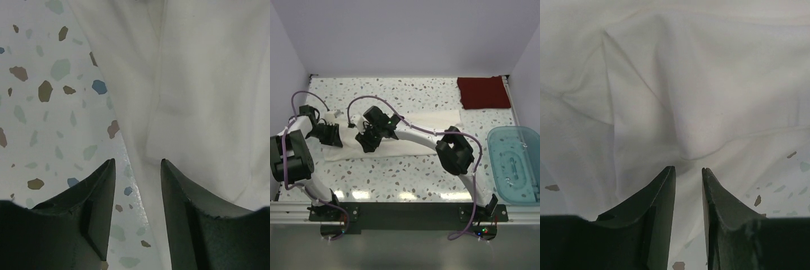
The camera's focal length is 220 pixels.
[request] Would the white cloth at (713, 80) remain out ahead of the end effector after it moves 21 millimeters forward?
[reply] yes
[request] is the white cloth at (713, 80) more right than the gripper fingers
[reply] yes
